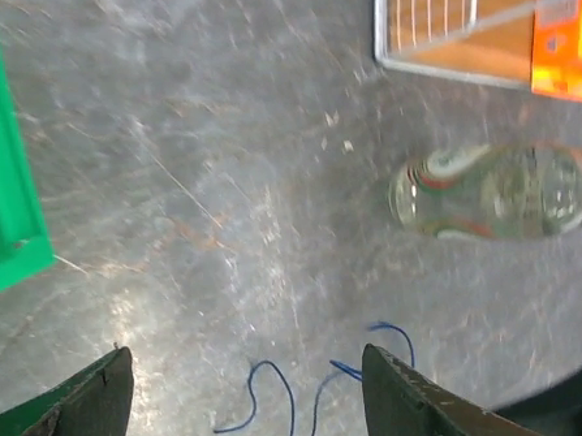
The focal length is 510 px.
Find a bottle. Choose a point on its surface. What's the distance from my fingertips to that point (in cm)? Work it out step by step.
Where the fingertips would meet: pixel (244, 358), depth ≈ 14.9 cm
Bottle: pixel (488, 191), depth ≈ 32.8 cm
Ahead = object depth − fingertip depth = 32.8 − 14.9 = 17.9 cm
Right of the fingertips ≈ 15.5 cm
Down from the fingertips ≈ -8.4 cm
Distance = √(ahead² + right² + down²) = √(17.9² + 15.5² + (-8.4)²) = 25.1 cm
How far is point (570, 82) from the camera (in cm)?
47.3
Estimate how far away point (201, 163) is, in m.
0.319
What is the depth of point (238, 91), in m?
0.326
